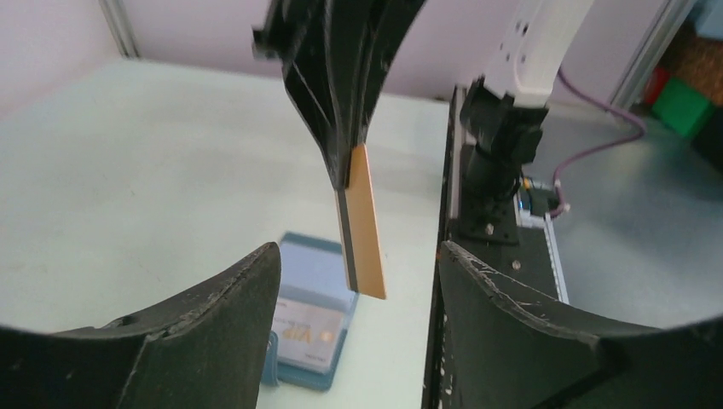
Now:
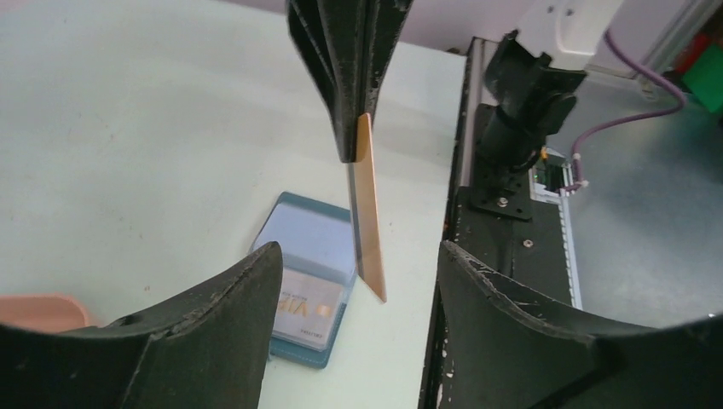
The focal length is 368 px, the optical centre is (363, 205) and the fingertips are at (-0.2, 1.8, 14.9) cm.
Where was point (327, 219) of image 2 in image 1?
[328, 254]
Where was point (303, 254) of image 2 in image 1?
[306, 286]
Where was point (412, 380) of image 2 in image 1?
[412, 400]
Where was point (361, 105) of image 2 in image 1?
[355, 139]
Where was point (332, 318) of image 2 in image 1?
[334, 343]
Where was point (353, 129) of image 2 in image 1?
[347, 160]
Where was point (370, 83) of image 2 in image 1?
[362, 122]
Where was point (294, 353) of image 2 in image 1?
[300, 377]
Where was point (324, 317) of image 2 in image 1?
[327, 342]
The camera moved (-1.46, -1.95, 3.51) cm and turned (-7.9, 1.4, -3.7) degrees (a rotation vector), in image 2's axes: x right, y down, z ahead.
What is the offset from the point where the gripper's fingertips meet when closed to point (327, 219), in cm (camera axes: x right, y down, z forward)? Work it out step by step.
In image 1: (328, 254)
Lens distortion: small
With the camera's turn undone = (328, 254) rotated by (7.9, -1.4, 3.7) degrees = (318, 200)
Shift in y = 200 - 219 = -19 px
Pixels from centre = 200 - 205 = -5 px
Depth = (focal length * move down - pixels from centre * move ahead) / shift = (368 * (-1.95) - (-5) * 3.51) / (-19) = (-717.6 - (-17.55)) / (-19) = -700.05 / (-19) = 36.8 cm
Right of the camera = (x - centre x) * depth / focal length = (327 - 363) * 36.8 / 368 = -3.6 cm
Down from the camera = (y - centre y) * depth / focal length = (219 - 205) * 36.8 / 368 = 1.4 cm
Offset = (right, down, depth) - fingertips = (-3.6, 1.4, 36.8) - (-0.2, 1.8, 14.9) = (-3.4, -0.4, 21.9) cm
Between the fingers? no
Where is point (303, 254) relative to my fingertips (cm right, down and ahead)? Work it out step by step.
In image 1: (306, 286)
Lens distortion: small
With the camera's turn undone = (306, 286) rotated by (7.9, -1.4, 3.7) degrees = (295, 230)
Shift in y = 230 - 254 = -24 px
Pixels from centre = 230 - 205 = 25 px
Depth = (focal length * move down - pixels from centre * move ahead) / shift = (368 * (-1.95) - 25 * 3.51) / (-24) = (-717.6 - 87.75) / (-24) = -805.35 / (-24) = 33.6 cm
Right of the camera = (x - centre x) * depth / focal length = (303 - 363) * 33.6 / 368 = -5.5 cm
Down from the camera = (y - centre y) * depth / focal length = (254 - 205) * 33.6 / 368 = 4.5 cm
Offset = (right, down, depth) - fingertips = (-5.5, 4.5, 33.6) - (-0.2, 1.8, 14.9) = (-5.3, 2.7, 18.7) cm
Between the fingers? no
